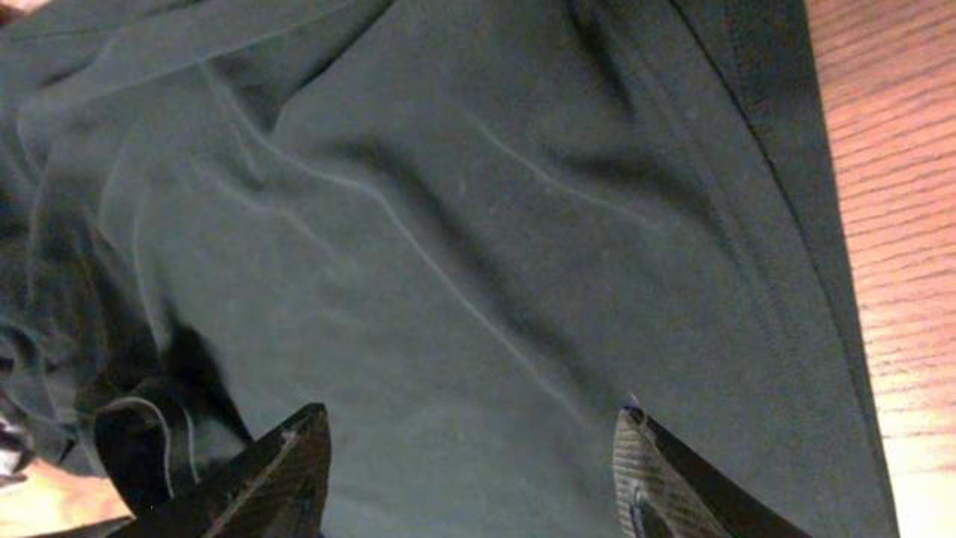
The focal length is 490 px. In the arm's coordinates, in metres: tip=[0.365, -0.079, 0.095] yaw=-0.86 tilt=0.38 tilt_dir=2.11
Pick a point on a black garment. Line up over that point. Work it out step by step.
Black garment: at (469, 206)
Where the gripper would land: (578, 265)
Offset right in the image ≈ -0.046 m
Offset up in the image ≈ 0.019 m
Image right, in the arm's axes = (cos(yaw), sin(yaw)) = (cos(-0.86), sin(-0.86)) = (0.652, -0.758)
Image up, in the arm's axes = (-sin(yaw), cos(yaw)) = (0.758, 0.652)
Move = offset right × image right + offset up × image up = -0.046 × (0.652, -0.758) + 0.019 × (0.758, 0.652) = (-0.016, 0.047) m
New position = tip + move = (0.365, -0.079) + (-0.016, 0.047) = (0.349, -0.032) m
Distance to move = √((-0.016)² + 0.047²) = 0.050 m
Already lined up (within 0.02 m)? 0.050 ≥ 0.02, so no
